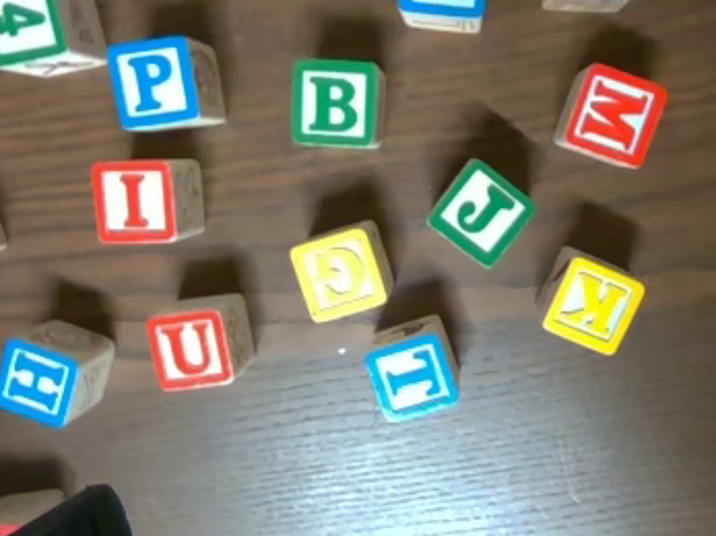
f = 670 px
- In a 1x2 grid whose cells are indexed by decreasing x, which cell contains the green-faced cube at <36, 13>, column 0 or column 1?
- Column 1
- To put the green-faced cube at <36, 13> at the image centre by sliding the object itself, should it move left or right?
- Right
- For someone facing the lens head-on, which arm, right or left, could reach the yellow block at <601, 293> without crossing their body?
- Left
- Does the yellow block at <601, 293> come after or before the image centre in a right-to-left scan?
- Before
